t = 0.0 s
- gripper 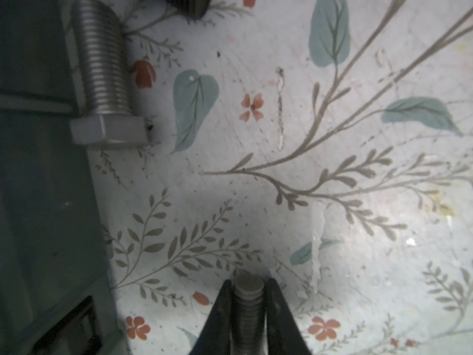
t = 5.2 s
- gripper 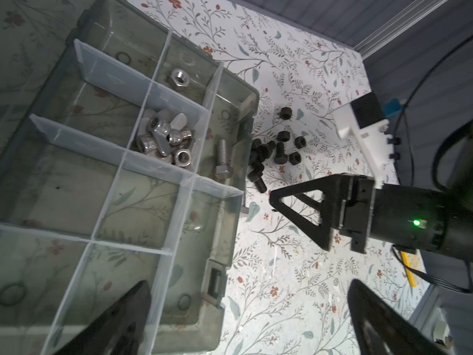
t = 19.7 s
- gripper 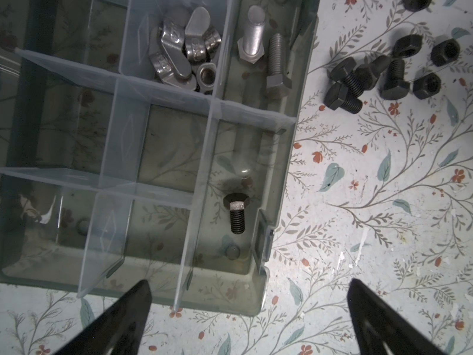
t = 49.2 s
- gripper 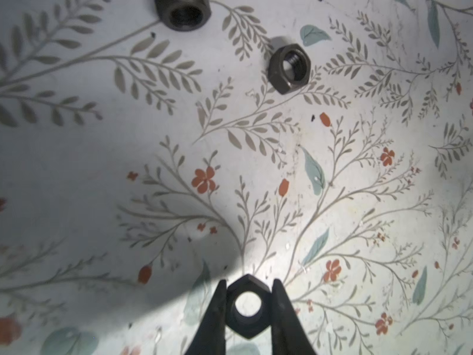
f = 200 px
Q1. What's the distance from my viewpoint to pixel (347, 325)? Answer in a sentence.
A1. Seen from the camera, pixel (347, 325) lies at a depth of 0.142 m.

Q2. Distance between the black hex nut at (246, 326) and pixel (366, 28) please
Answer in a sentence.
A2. Going straight from the black hex nut at (246, 326) to pixel (366, 28) covers 0.185 m.

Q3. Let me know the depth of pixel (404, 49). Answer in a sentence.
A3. The depth of pixel (404, 49) is 0.145 m.

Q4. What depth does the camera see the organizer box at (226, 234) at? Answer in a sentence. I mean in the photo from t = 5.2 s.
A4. The organizer box at (226, 234) appears at a camera distance of 0.240 m.

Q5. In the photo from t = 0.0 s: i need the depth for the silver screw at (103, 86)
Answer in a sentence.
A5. Looking through the camera, the silver screw at (103, 86) is about 0.078 m away.

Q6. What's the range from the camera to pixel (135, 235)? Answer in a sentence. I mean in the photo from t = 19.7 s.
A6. Pixel (135, 235) sits 0.200 m from the camera.

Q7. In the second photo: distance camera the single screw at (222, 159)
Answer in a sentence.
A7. From where the picture was taken, the single screw at (222, 159) is about 0.275 m away.

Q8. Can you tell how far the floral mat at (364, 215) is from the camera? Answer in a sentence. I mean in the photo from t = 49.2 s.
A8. Measured from the camera, the floral mat at (364, 215) is 0.141 m away.

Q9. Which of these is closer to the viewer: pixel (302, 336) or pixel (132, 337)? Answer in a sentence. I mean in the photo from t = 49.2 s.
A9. Of pixel (302, 336) and pixel (132, 337), the shallower in depth is pixel (302, 336).

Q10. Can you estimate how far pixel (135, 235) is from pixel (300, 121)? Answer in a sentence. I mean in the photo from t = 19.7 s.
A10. The distance of pixel (300, 121) from pixel (135, 235) is about 0.196 m.

